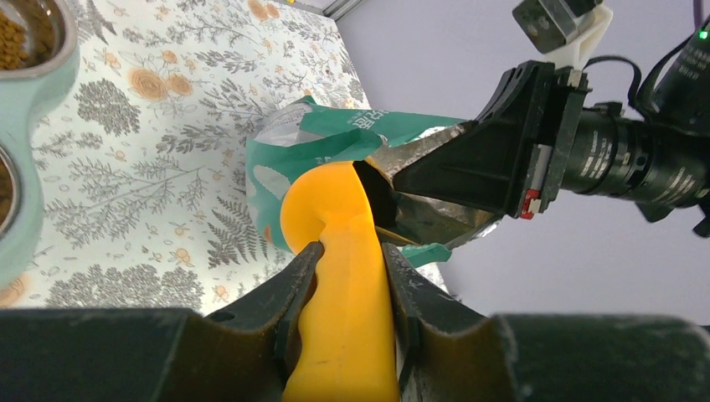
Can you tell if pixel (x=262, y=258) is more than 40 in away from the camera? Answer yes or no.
No

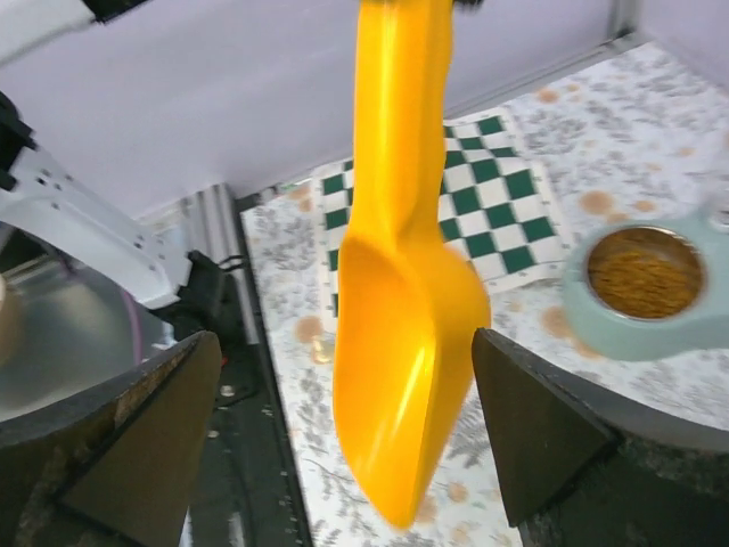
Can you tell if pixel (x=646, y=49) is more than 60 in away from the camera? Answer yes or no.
No

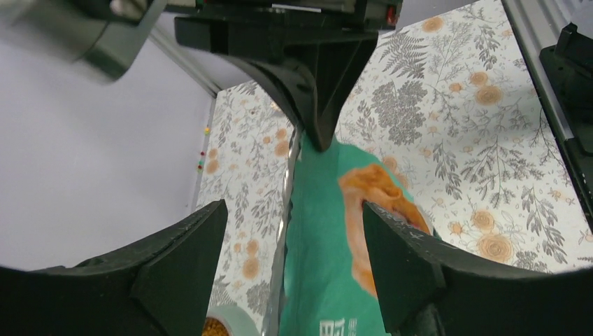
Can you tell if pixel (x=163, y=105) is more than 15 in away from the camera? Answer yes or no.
Yes

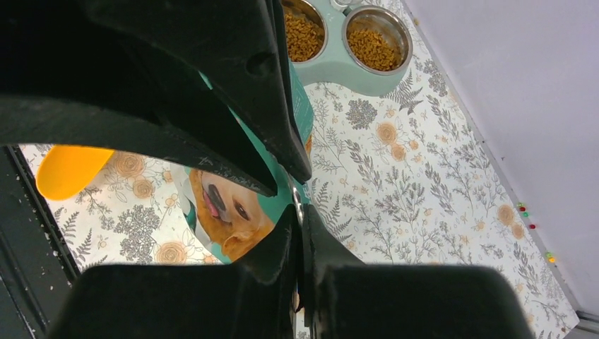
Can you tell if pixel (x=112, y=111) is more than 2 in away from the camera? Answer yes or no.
Yes

